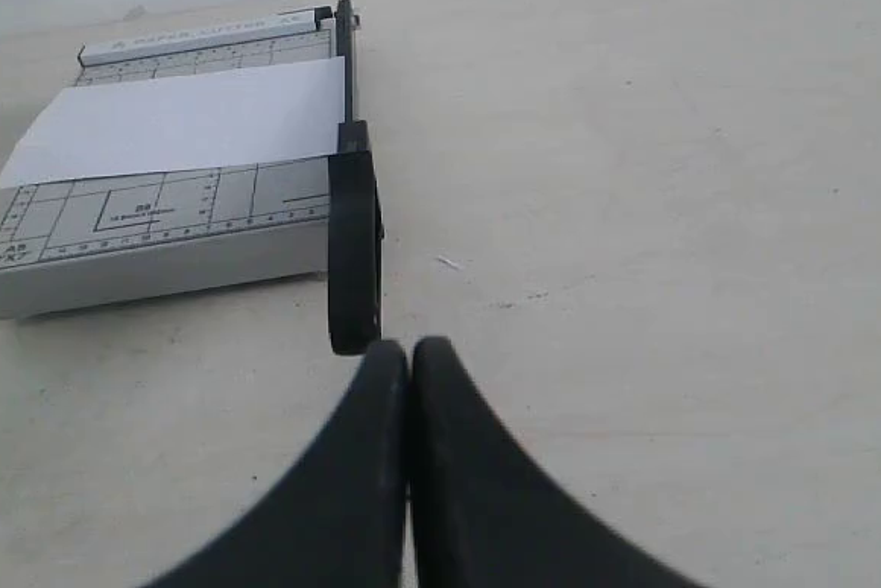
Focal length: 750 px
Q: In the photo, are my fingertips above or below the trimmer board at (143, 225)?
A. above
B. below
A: B.
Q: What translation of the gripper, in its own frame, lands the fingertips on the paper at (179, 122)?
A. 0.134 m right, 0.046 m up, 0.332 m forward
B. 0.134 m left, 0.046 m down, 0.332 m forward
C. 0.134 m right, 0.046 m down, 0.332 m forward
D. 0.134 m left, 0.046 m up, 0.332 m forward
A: B.
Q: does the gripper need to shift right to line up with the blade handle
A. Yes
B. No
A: B.
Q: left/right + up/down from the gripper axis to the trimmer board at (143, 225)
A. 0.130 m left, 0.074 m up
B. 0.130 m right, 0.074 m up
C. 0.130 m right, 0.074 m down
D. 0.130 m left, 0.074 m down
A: D.
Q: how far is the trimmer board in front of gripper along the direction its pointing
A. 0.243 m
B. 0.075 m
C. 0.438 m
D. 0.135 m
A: A.
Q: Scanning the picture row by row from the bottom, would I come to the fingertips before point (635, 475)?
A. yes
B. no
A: B.
